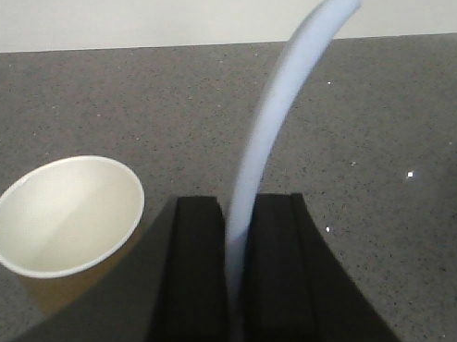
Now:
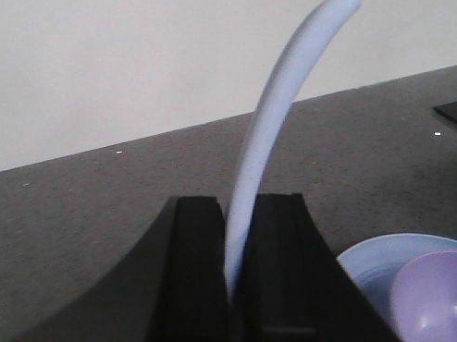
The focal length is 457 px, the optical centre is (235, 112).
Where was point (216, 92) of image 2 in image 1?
[373, 6]
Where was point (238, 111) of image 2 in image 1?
[390, 26]
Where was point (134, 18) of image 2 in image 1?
out of view
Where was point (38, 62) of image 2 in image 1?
out of view
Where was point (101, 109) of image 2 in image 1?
[271, 8]
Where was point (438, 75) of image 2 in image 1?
out of view
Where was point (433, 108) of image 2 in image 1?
out of view
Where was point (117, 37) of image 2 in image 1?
out of view
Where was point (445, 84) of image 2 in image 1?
out of view
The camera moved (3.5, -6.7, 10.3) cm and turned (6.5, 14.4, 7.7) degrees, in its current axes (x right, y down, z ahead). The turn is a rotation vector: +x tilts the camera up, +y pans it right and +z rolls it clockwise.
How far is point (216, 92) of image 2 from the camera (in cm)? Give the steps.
In image 1: (373, 6)
Lens distortion: small
Corrected for the turn = (373, 6) rotated by (-6.5, -14.4, -7.7) degrees = (242, 54)
Shift in y = 54 − 92 = -38 px
Pixels from centre = 54 − 112 = -58 px
Depth = (focal length × move down − pixels from centre × move ahead) / shift = (457 × (-6.7) − (-58) × 10.3) / (-38) = (-3061.9 − (-597.4)) / (-38) = -2464.5 / (-38) = 64.9 cm
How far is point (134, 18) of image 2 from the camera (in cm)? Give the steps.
In image 1: out of view, so can't triangulate
Depth by eye ≈ 54.3 cm
